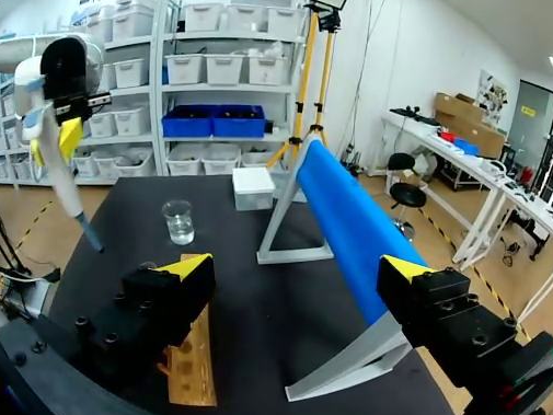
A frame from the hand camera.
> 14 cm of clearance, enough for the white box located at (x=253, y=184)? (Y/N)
Y
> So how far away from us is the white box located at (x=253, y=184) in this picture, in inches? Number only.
24.0
